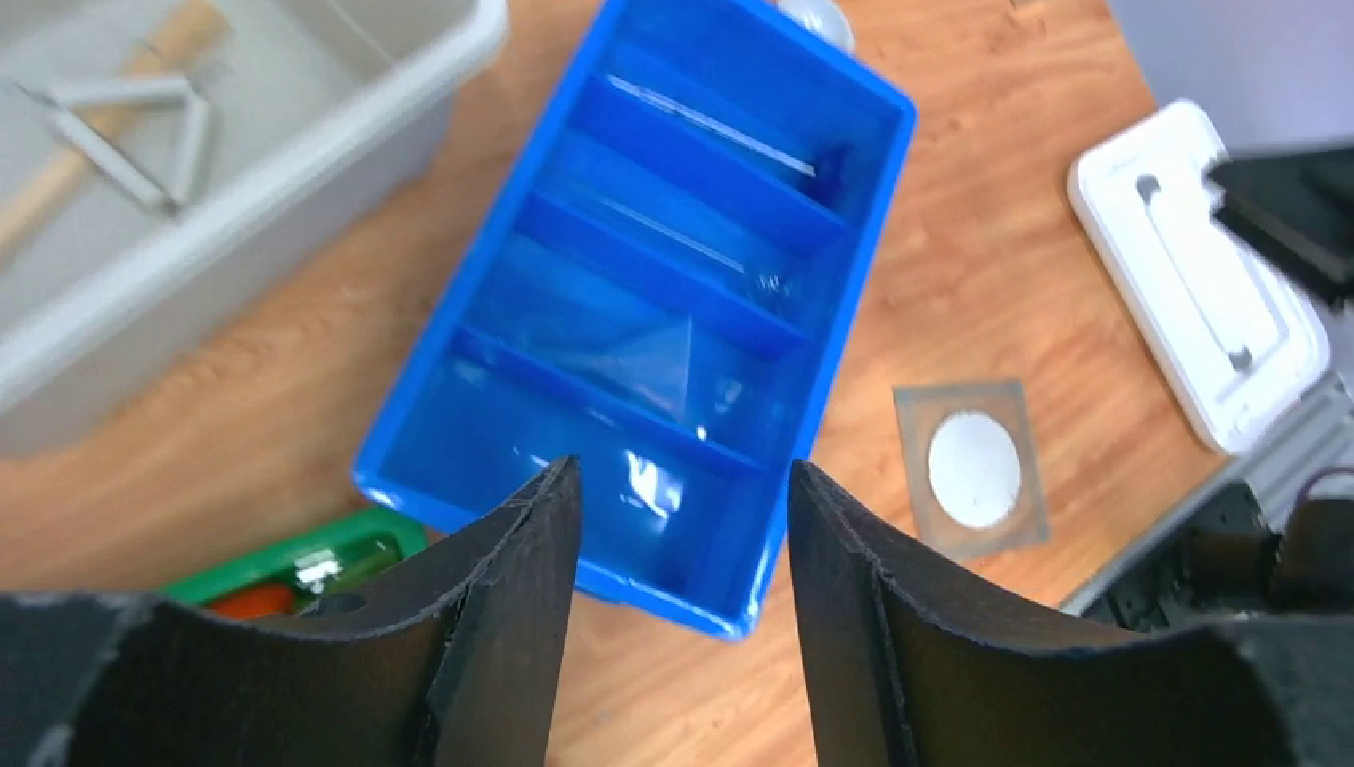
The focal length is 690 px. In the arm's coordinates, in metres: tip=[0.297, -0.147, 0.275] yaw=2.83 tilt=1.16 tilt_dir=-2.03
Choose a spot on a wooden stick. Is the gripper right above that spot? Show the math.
Wooden stick: pixel (63, 179)
Spot straight below the gripper: (537, 526)
Error right in the picture ≈ -0.242 m
Error up in the picture ≈ 0.160 m
Picture right, in the arm's axes = (cos(yaw), sin(yaw)) = (cos(2.83), sin(2.83)) = (-0.952, 0.307)
Picture up, in the arm's axes = (-sin(yaw), cos(yaw)) = (-0.307, -0.952)
Move = error right · picture right + error up · picture up = -0.242 · (-0.952, 0.307) + 0.160 · (-0.307, -0.952) = (0.181, -0.227) m
New position = tip + move = (0.297, -0.147) + (0.181, -0.227) = (0.478, -0.374) m
Distance to move = √(0.181² + (-0.227)²) = 0.290 m
Lined up (within 0.02 m)? 0.290 ≥ 0.02, so no
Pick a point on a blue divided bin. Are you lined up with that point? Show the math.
Blue divided bin: pixel (633, 342)
Spot straight below the gripper: (537, 526)
Error right in the picture ≈ 0.044 m
Error up in the picture ≈ 0.102 m
Picture right, in the arm's axes = (cos(yaw), sin(yaw)) = (cos(2.83), sin(2.83)) = (-0.952, 0.307)
Picture up, in the arm's axes = (-sin(yaw), cos(yaw)) = (-0.307, -0.952)
Move = error right · picture right + error up · picture up = 0.044 · (-0.952, 0.307) + 0.102 · (-0.307, -0.952) = (-0.073, -0.084) m
New position = tip + move = (0.297, -0.147) + (-0.073, -0.084) = (0.224, -0.231) m
Distance to move = √((-0.073)² + (-0.084)²) = 0.111 m
Lined up (within 0.02 m)? 0.111 ≥ 0.02, so no
